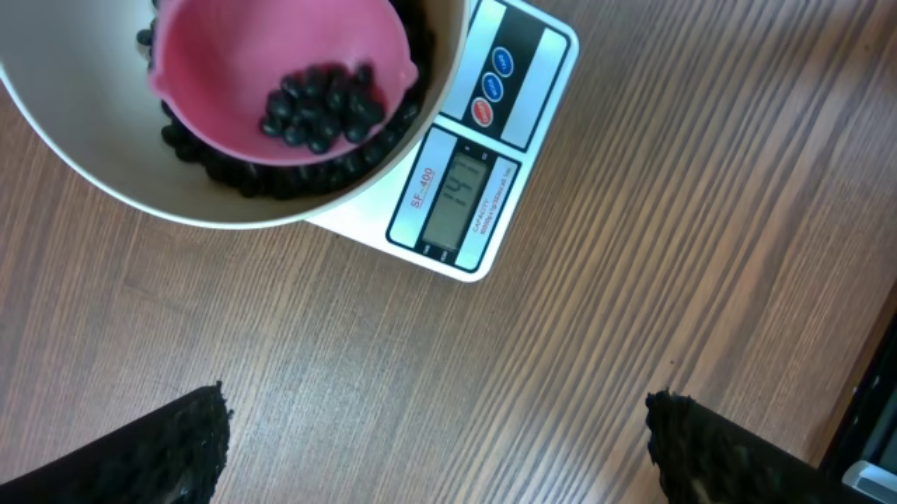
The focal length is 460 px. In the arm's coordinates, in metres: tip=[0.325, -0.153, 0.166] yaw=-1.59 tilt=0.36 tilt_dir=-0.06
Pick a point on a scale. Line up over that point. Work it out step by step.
Scale: pixel (430, 216)
Where the gripper would land: (442, 282)
Error right in the image ≈ -0.007 m
Error up in the image ≈ 0.040 m
Image right, in the arm's axes = (cos(yaw), sin(yaw)) = (cos(-1.59), sin(-1.59)) = (-0.019, -1.000)
Image up, in the arm's axes = (-sin(yaw), cos(yaw)) = (1.000, -0.019)
Move = error right · image right + error up · image up = -0.007 · (-0.019, -1.000) + 0.040 · (1.000, -0.019) = (0.040, 0.006) m
Goal = tip + move = (0.325, -0.153) + (0.040, 0.006) = (0.365, -0.147) m
Distance to move = √(0.040² + 0.006²) = 0.040 m
Already lined up (within 0.02 m)? 0.040 ≥ 0.02, so no
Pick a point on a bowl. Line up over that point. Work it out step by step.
Bowl: pixel (73, 65)
Where the gripper would land: (442, 282)
Error right in the image ≈ -0.150 m
Error up in the image ≈ 0.099 m
Image right, in the arm's axes = (cos(yaw), sin(yaw)) = (cos(-1.59), sin(-1.59)) = (-0.019, -1.000)
Image up, in the arm's axes = (-sin(yaw), cos(yaw)) = (1.000, -0.019)
Move = error right · image right + error up · image up = -0.150 · (-0.019, -1.000) + 0.099 · (1.000, -0.019) = (0.102, 0.148) m
Goal = tip + move = (0.325, -0.153) + (0.102, 0.148) = (0.427, -0.005) m
Distance to move = √(0.102² + 0.148²) = 0.180 m
Already lined up (within 0.02 m)? 0.180 ≥ 0.02, so no
